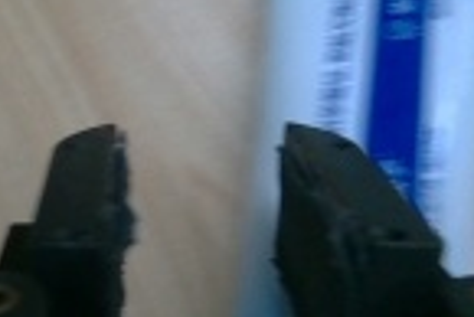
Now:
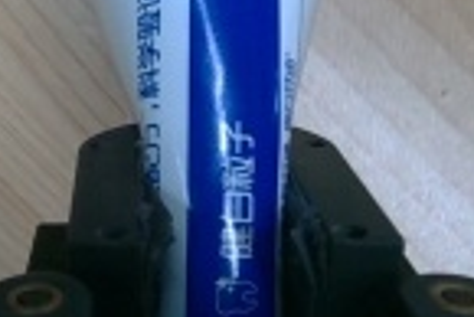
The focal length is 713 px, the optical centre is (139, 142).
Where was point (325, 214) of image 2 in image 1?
on the gripper
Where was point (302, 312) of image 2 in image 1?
on the gripper
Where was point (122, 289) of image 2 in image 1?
on the gripper
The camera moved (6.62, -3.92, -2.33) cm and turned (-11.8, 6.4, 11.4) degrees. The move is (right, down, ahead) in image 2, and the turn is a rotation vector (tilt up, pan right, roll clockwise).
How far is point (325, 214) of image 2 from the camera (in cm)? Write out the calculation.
Match in image 1: it moves with the camera, so can't triangulate
Estimated depth ≈ 8.0 cm
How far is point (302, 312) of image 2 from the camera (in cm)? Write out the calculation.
Match in image 1: it moves with the camera, so can't triangulate
Estimated depth ≈ 8.0 cm
